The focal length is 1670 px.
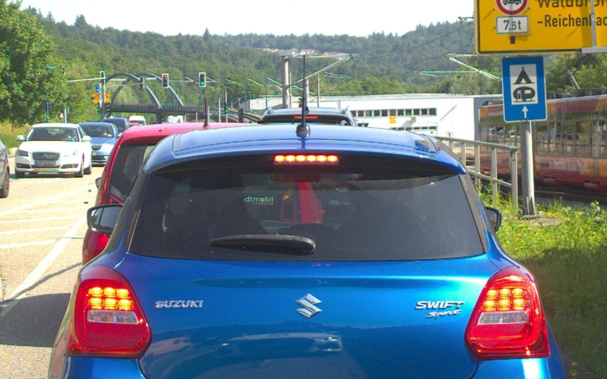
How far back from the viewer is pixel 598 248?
51.9 feet

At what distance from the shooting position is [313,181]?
564 centimetres

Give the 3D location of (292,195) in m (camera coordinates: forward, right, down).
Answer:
(5.38, -0.04, 0.02)

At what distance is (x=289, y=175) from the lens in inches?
219

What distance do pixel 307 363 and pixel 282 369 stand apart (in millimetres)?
89

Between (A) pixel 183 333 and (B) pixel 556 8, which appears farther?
(B) pixel 556 8

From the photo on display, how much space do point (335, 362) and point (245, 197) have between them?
1267mm

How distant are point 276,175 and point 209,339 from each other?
65cm

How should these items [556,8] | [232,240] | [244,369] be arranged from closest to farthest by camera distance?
[244,369] < [232,240] < [556,8]

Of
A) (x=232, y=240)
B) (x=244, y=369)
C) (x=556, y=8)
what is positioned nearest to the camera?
(x=244, y=369)

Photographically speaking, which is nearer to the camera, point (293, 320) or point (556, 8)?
point (293, 320)

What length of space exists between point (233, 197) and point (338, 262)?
119 centimetres

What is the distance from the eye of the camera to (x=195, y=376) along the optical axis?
5.25 m

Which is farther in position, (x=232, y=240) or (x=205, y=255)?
(x=232, y=240)

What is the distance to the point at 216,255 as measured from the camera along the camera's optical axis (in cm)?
561

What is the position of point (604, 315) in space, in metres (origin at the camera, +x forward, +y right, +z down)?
(11.15, 1.99, 0.82)

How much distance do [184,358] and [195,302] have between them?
0.18m

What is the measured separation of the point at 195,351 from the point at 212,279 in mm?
234

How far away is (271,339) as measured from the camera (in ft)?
17.2

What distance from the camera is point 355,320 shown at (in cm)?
526

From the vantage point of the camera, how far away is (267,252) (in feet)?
21.3

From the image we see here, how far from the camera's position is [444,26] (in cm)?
1929

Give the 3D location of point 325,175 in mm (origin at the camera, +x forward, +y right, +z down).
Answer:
(5568, 74, -48)
